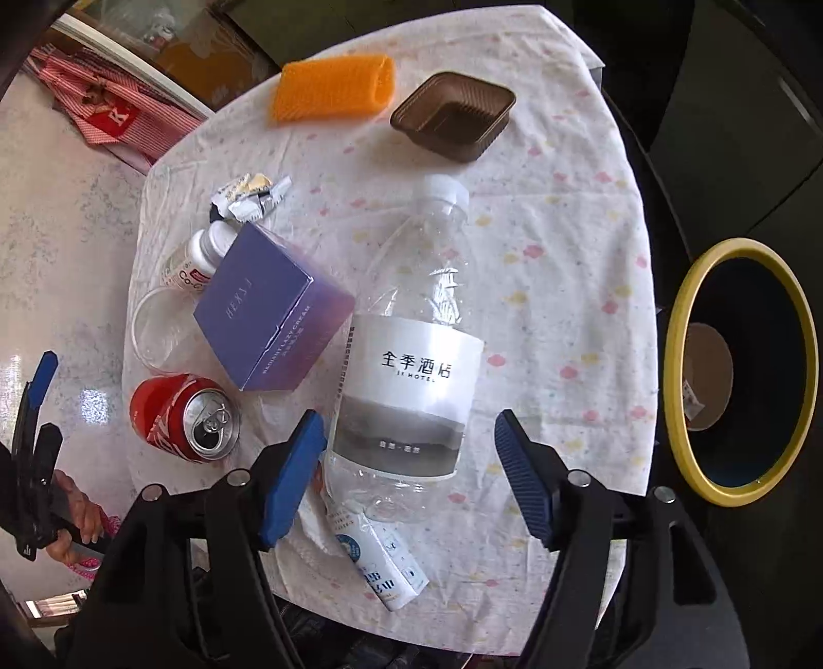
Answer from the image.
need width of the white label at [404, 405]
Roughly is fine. 2 inches
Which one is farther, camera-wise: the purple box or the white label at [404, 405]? the purple box
